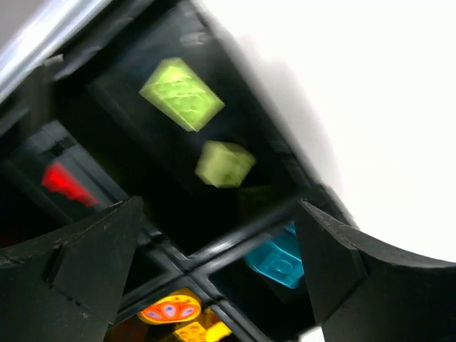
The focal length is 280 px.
the lime green lego at column 174, row 89 camera depth (millimeters) = 210
gripper lateral delta to the lime green lego at column 174, row 89 (millimeters) = left by 35
